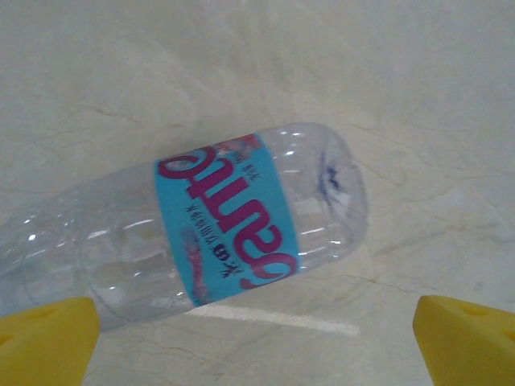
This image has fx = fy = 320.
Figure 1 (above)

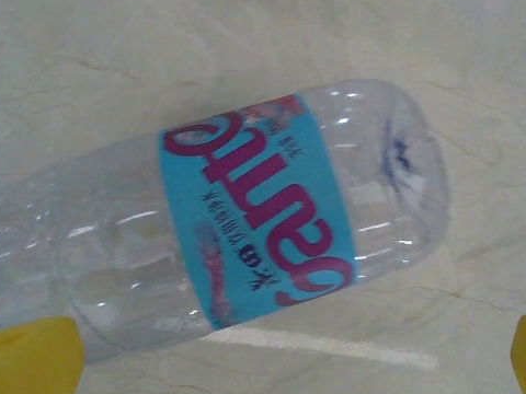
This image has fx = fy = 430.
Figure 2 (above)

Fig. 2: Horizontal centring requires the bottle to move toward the right.
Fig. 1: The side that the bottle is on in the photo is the left.
